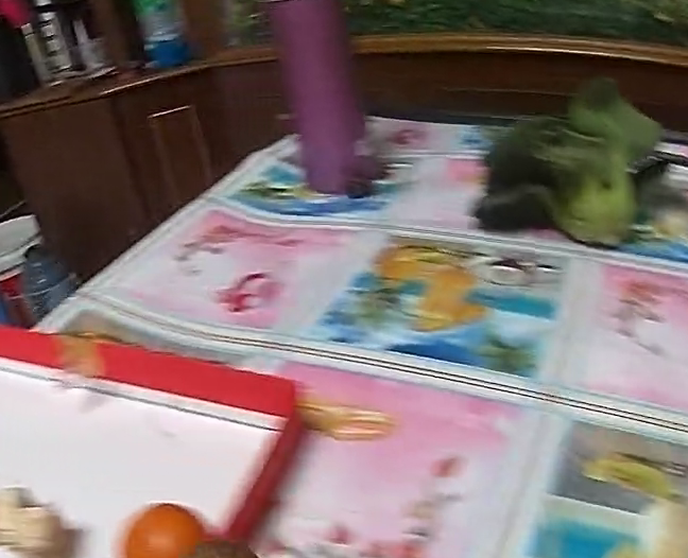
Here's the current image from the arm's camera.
Give me the depth of the spot at 559,460.
(1) 25 cm
(2) 39 cm
(3) 10 cm
(4) 16 cm
(1) 25 cm
Out of the spot at 685,391 and the spot at 449,271, which one is the farther away?
(1) the spot at 685,391
(2) the spot at 449,271
(2) the spot at 449,271
Which object, the spot at 349,290 or the spot at 153,213, has more distance to the camera?
(1) the spot at 153,213
(2) the spot at 349,290
(1) the spot at 153,213
What distance is the spot at 305,455 from the camera at?
(1) 3 cm
(2) 27 cm
(3) 12 cm
(4) 6 cm
(2) 27 cm
How far is the spot at 559,460 to the spot at 580,365?
(1) 7 cm
(2) 12 cm
(1) 7 cm
I want to know how far the spot at 305,455 is from the spot at 349,290.
(1) 22 cm
(2) 13 cm
(2) 13 cm
From the camera, how far is the spot at 580,365?
(1) 133 cm
(2) 14 cm
(3) 30 cm
(4) 63 cm
(3) 30 cm
what is distance between the spot at 449,271 and the spot at 685,391
(1) 2 cm
(2) 4 cm
(3) 16 cm
(4) 8 cm
(3) 16 cm
